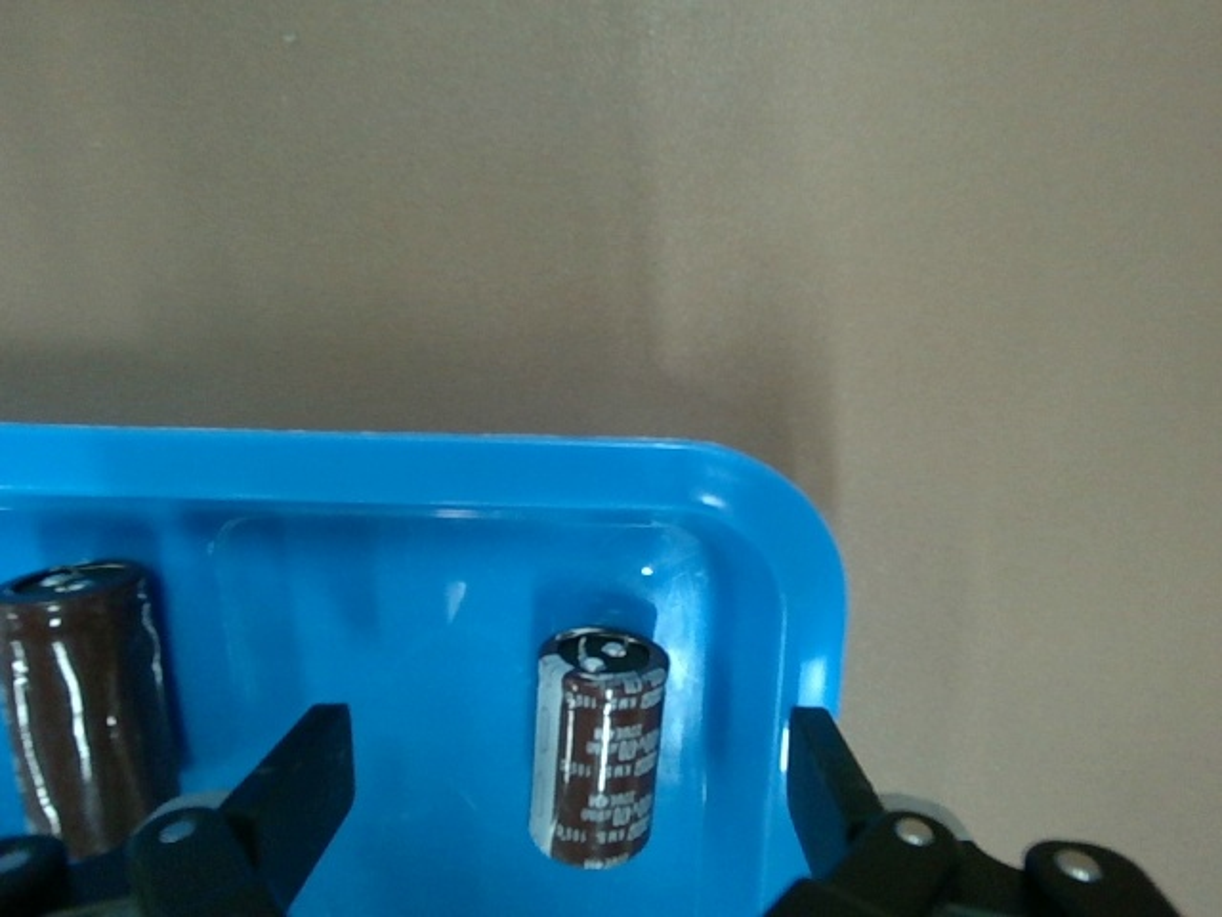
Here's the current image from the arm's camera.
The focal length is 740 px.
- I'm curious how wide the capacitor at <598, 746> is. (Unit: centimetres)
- approximately 2.7 cm
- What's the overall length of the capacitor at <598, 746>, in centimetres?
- approximately 5.2 cm
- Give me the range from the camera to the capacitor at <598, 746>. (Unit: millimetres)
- approximately 157 mm
